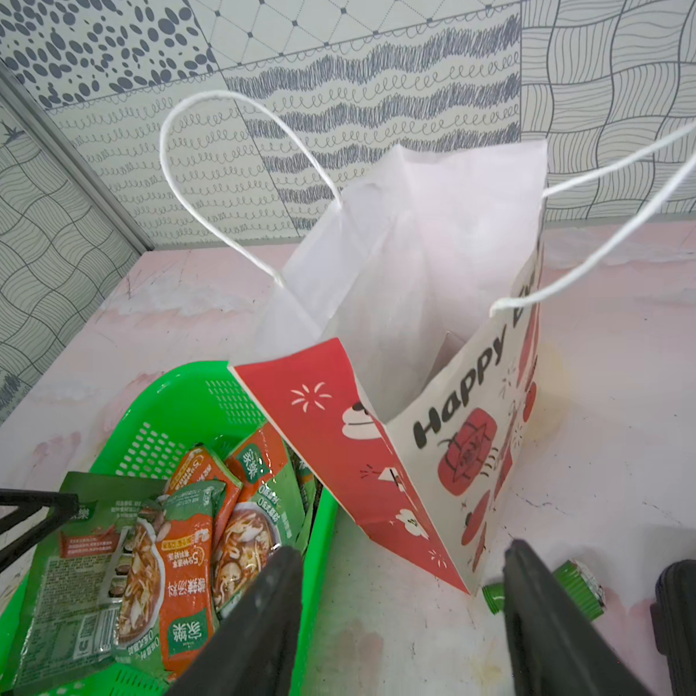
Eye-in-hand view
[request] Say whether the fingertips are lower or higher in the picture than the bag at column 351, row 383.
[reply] In the picture, the fingertips appear lower than the bag at column 351, row 383.
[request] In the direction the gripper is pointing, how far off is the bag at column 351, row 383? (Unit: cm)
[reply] 11.1 cm forward.
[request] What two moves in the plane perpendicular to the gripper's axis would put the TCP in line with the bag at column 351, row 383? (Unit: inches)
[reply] The sideways and vertical offset from the gripper's axis to the bag at column 351, row 383 is 1.0 in to the left and 0.9 in down.
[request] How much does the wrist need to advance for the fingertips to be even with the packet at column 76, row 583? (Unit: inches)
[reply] Something like 6.0 in.
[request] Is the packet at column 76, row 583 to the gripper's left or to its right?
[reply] Left for the packet at column 76, row 583.
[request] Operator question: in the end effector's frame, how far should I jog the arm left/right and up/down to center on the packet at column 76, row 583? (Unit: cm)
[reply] The gripper should go 28.7 cm to the left and 24.6 cm down.
